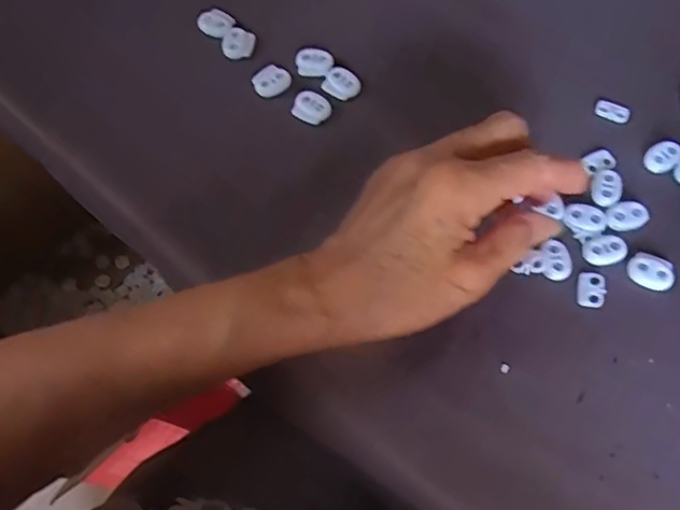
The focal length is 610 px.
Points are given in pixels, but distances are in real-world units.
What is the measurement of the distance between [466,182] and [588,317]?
0.374 feet

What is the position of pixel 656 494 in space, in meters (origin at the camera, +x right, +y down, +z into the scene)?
(0.145, 0.109, 0.278)

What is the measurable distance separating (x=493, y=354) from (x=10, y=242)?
797 millimetres

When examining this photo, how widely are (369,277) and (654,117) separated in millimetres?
221

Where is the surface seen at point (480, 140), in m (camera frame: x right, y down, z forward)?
(0.063, -0.051, 0.271)

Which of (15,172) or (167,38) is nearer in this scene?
(167,38)

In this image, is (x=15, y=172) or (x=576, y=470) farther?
(x=15, y=172)

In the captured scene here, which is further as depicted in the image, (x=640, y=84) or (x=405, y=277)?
(x=640, y=84)

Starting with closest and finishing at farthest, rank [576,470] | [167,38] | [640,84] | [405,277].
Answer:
[405,277]
[576,470]
[640,84]
[167,38]

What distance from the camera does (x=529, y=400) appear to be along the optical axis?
29.8 cm

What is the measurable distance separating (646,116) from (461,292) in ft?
0.620

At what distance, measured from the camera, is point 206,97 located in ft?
1.460

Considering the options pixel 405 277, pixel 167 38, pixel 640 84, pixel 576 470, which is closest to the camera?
pixel 405 277

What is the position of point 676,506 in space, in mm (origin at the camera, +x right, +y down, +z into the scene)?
(152, 114, 276)

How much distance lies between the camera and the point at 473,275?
265mm

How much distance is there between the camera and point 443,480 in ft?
0.939

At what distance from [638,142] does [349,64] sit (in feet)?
0.587

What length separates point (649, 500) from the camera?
0.277 m

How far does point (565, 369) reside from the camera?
11.95 inches

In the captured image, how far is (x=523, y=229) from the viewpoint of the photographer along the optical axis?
282 mm

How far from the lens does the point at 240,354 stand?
26.0cm

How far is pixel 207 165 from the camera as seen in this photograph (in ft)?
1.200

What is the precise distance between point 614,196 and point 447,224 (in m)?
0.135
